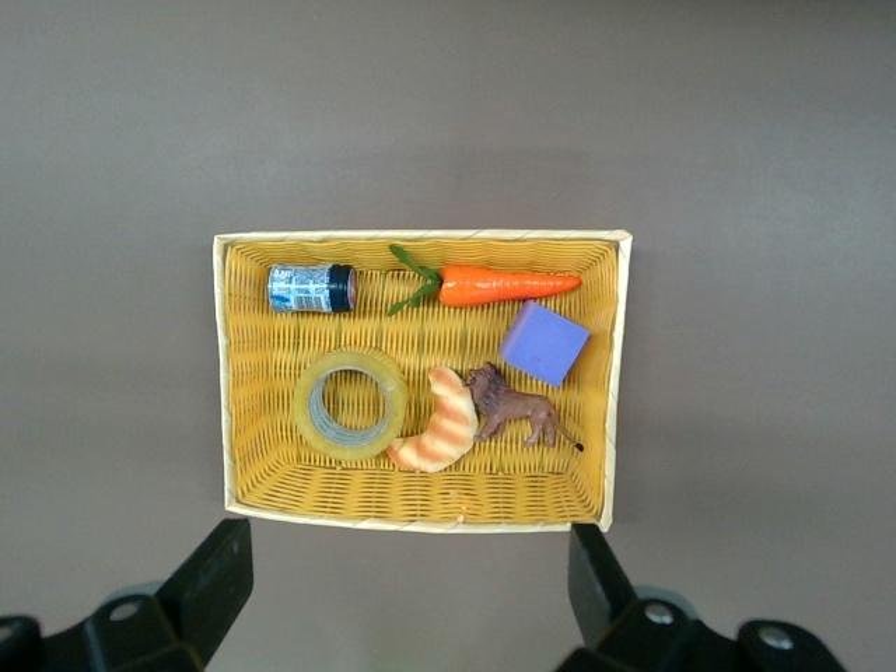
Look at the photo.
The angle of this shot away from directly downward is 7°.
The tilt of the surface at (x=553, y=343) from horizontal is 1°.
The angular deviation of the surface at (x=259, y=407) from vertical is 19°.
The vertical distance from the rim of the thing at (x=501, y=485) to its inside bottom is 6.5 centimetres.
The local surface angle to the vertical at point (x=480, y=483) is 30°.
